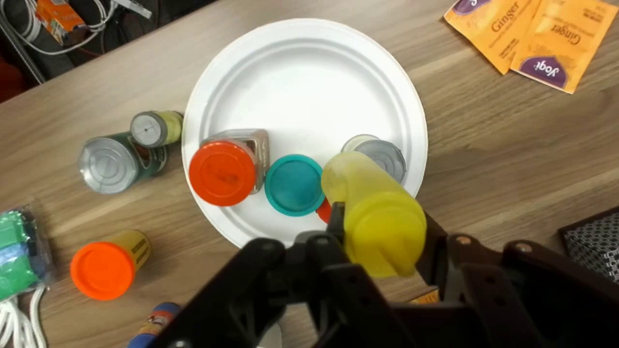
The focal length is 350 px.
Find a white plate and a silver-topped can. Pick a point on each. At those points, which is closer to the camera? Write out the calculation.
White plate: at (303, 81), depth ≈ 31.8 cm
Silver-topped can: at (119, 162), depth ≈ 27.0 cm
Compare the depths: 27.0 < 31.8
Closer to the camera: silver-topped can
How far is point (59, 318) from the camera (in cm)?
36.9
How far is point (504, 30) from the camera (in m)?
0.31
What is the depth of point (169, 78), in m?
0.32
